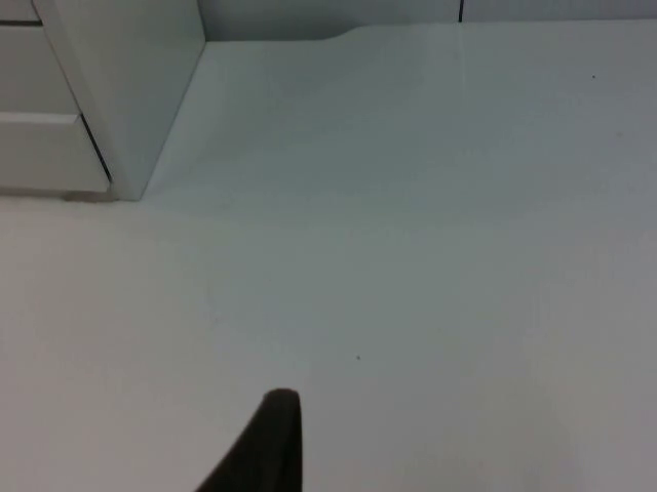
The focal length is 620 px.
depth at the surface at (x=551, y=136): 0.580 m
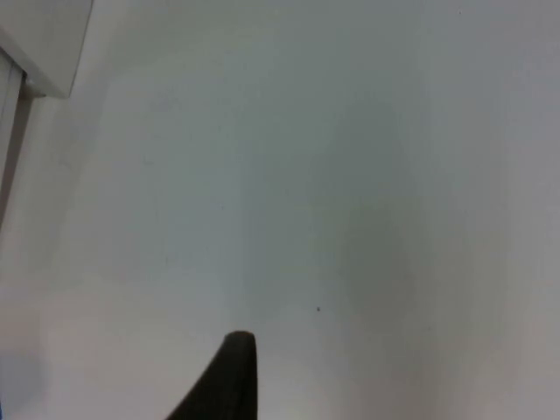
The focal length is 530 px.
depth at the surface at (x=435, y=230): 0.371 m
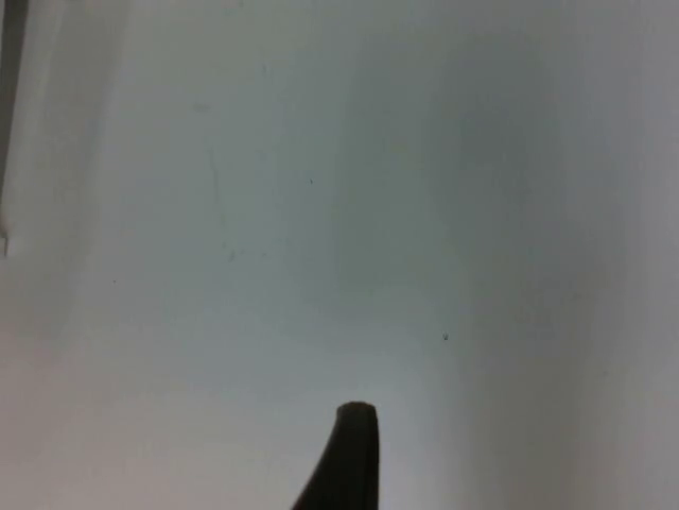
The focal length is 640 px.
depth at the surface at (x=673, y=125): 0.302 m
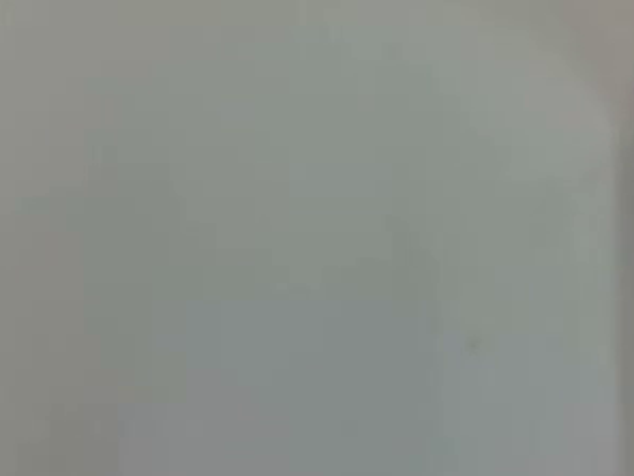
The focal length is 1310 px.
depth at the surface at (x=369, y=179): 0.482 m
